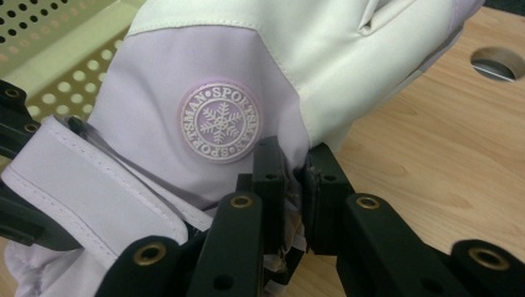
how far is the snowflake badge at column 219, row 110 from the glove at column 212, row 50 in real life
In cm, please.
Close to 2.0 cm.
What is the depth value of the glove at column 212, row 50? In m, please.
I'd say 0.087 m.
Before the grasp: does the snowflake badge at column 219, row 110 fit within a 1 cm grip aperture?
no
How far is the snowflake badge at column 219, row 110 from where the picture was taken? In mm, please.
It's about 91 mm away.
